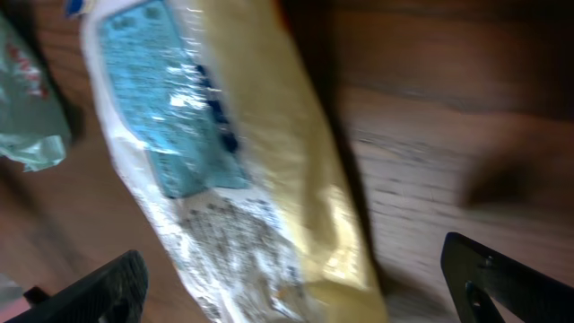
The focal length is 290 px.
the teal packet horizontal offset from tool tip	Left 17.0 cm
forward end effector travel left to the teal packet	11.3 cm
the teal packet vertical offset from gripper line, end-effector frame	Up 0.8 cm
